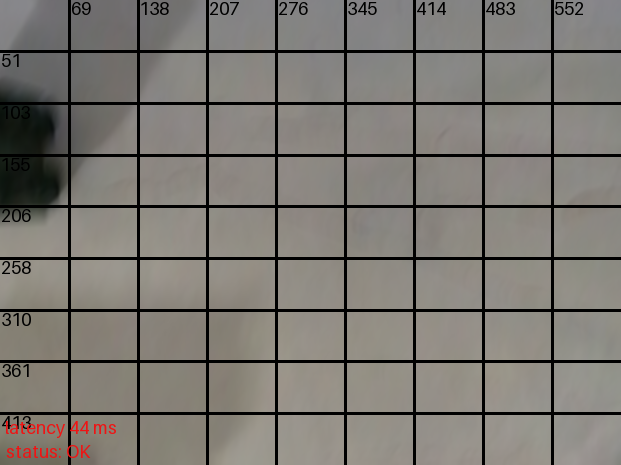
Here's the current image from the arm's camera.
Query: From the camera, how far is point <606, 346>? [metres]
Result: 0.229
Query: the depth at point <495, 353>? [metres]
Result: 0.231
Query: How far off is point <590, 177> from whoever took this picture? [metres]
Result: 0.228
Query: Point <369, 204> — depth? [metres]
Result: 0.232
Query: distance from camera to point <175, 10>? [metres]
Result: 0.234
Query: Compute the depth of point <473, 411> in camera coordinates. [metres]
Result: 0.232
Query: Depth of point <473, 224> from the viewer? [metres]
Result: 0.231
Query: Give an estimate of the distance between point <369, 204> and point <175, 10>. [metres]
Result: 0.071
